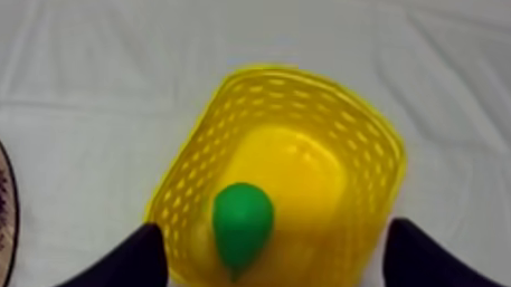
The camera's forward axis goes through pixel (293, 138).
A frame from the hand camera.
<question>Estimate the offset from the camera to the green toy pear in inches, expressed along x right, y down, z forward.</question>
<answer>(-1.8, 2.5, 15.4)</answer>
